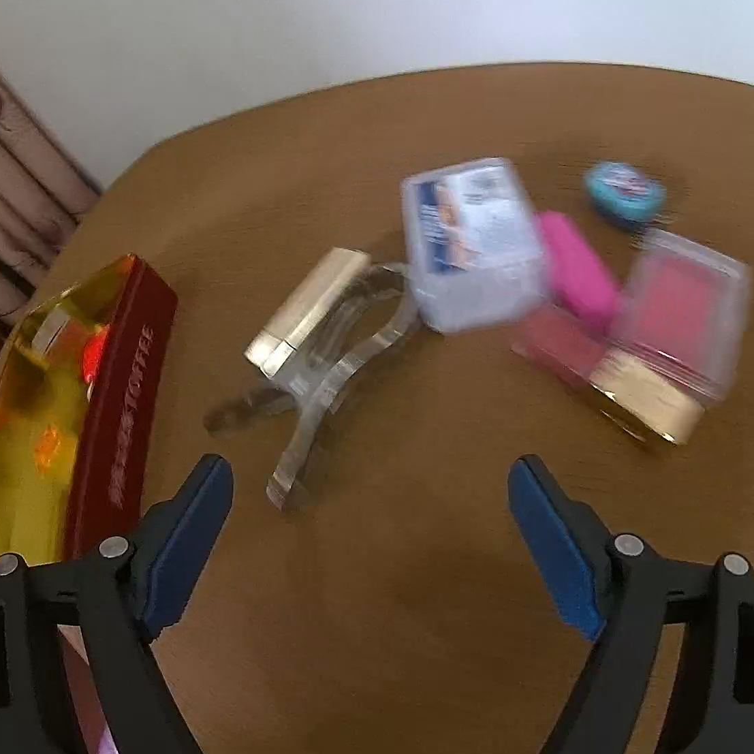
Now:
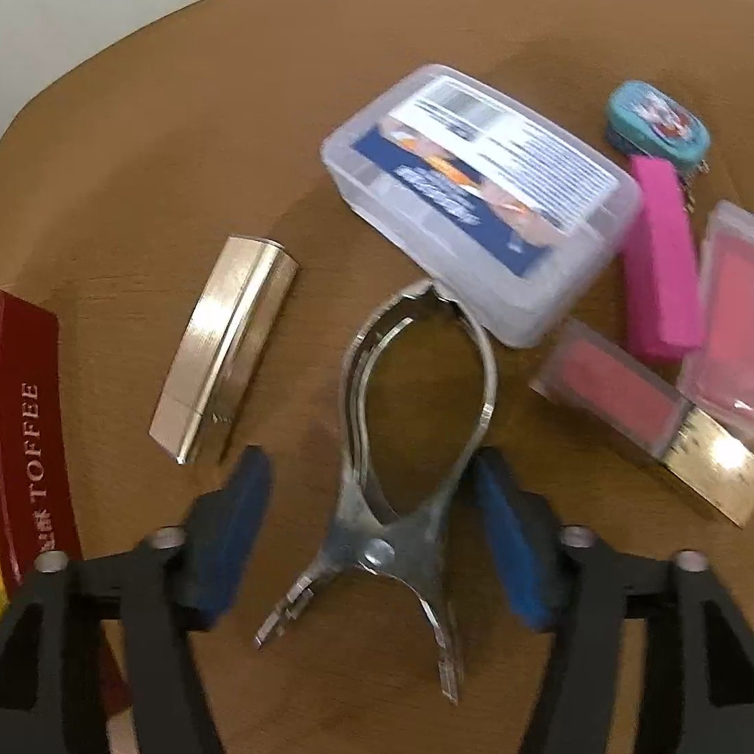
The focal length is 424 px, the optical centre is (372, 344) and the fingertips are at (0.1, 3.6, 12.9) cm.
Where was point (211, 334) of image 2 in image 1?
[303, 302]
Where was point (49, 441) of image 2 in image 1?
[154, 371]
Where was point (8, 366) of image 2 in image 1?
[135, 311]
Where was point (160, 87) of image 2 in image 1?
[291, 151]
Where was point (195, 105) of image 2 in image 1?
[318, 167]
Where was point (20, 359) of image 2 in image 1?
[146, 310]
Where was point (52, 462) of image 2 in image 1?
[151, 384]
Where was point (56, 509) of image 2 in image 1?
[139, 420]
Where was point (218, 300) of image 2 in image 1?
[312, 283]
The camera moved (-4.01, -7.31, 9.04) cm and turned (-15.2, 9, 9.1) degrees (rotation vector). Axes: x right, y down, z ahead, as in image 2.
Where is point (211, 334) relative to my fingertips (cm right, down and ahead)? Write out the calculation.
Same point in image 1: (303, 302)
Lens distortion: small
With the camera's turn undone = (303, 302) rotated by (15.2, -9, -9.1) degrees = (209, 197)
Parallax in y = 197 - 334 = -137 px
Pixels from centre = 197 - 344 = -147 px
Depth = (focal length * move down - pixels from centre * move ahead) / parallax = (424 * (-7.31) - (-147) * 9.04) / (-137) = (-3099.44 - (-1328.88)) / (-137) = -1770.56 / (-137) = 12.9 cm
Right of the camera ≈ -5.2 cm
Down from the camera ≈ -0.3 cm
Offset = (right, down, depth) - fingertips = (-5.2, -0.3, 12.9) - (0.1, 3.6, 12.9) = (-5.3, -3.9, 0.0) cm
Would the fingertips close on that exact spot? no
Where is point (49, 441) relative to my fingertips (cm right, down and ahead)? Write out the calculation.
Same point in image 1: (154, 371)
Lens distortion: too large to triangulate
Estimated depth ≈ 15.9 cm
Right of the camera ≈ -15.9 cm
Down from the camera ≈ 4.8 cm
Offset = (right, down, depth) - fingertips = (-15.9, 4.8, 15.9) - (0.1, 3.6, 12.9) = (-16.0, 1.2, 3.0) cm
Would the fingertips close on that exact spot? no
